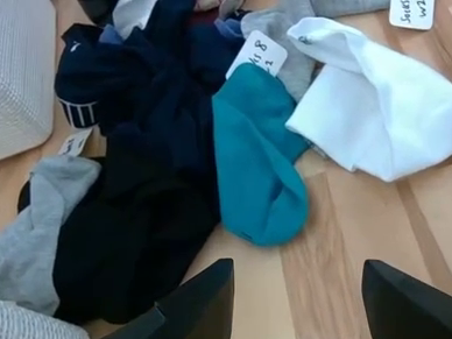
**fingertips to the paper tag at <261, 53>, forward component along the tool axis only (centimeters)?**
24.0

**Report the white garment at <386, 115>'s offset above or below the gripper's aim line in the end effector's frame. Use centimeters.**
up 3.1

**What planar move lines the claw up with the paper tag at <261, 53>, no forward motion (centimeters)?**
left 1.5 and up 7.2

